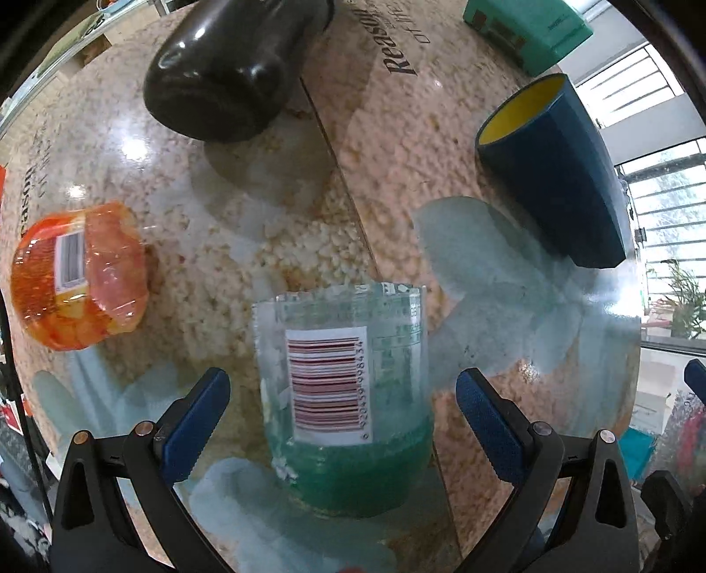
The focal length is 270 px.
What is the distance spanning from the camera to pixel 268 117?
97 mm

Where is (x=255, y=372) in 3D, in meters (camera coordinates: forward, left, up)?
(0.123, 0.045, -0.039)

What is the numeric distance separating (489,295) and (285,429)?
0.128 meters

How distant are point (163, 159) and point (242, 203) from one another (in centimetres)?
6.0

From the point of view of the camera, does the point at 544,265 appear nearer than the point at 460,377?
No

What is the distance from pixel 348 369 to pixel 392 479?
1.62 inches

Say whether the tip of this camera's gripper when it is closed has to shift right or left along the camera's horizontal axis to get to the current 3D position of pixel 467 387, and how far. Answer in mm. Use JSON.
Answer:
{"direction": "right", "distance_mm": 49}

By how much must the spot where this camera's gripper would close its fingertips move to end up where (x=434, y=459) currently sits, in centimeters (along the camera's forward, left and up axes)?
(0.8, -5.4, -6.9)

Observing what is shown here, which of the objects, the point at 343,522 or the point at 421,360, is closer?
the point at 421,360

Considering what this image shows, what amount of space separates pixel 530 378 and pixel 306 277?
0.161 metres

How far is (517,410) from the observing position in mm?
73

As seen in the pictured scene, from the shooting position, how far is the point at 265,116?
0.310 feet

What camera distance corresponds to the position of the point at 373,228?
12.9cm

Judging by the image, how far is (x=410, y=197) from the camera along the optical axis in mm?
132

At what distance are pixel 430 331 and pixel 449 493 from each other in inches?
4.95

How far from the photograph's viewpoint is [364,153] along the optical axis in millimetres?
128

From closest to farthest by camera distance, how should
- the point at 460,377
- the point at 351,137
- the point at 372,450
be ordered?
1. the point at 372,450
2. the point at 460,377
3. the point at 351,137

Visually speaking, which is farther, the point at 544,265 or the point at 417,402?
the point at 544,265

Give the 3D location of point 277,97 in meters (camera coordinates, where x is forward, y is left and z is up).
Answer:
(0.089, 0.030, 0.082)

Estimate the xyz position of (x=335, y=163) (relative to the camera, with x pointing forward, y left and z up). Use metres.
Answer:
(0.126, 0.006, 0.065)

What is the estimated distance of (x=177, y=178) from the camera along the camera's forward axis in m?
0.113

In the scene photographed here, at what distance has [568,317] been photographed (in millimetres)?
154

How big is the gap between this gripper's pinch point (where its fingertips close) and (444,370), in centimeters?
5.4

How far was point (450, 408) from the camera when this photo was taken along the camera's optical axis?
139 mm

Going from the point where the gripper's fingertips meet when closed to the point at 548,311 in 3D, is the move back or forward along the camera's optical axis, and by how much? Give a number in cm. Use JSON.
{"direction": "forward", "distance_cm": 1.9}

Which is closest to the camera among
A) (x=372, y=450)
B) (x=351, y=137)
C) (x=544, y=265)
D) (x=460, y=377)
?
(x=372, y=450)

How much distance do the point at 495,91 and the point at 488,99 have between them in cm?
1.7
